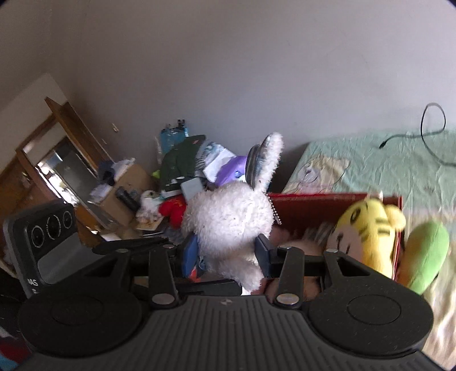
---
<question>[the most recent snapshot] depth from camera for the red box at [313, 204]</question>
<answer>0.314 m</answer>
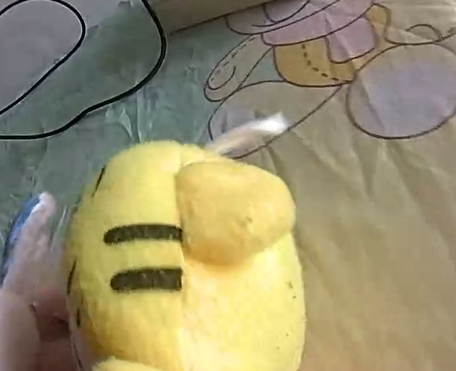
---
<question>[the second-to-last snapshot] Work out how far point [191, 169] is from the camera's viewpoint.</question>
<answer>0.761 m</answer>
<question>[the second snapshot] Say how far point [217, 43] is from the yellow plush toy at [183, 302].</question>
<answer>0.299 m</answer>
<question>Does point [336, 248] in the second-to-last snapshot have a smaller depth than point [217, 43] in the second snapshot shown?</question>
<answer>Yes</answer>
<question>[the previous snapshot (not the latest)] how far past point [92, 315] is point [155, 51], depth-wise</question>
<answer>0.721 m</answer>
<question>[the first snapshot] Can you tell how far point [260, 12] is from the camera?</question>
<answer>0.445 m</answer>
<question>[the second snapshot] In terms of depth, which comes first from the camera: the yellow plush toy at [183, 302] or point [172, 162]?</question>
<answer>The yellow plush toy at [183, 302]</answer>
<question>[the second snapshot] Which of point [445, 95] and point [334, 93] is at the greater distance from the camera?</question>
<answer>Point [334, 93]</answer>
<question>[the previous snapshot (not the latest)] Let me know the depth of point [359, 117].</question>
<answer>0.518 m</answer>
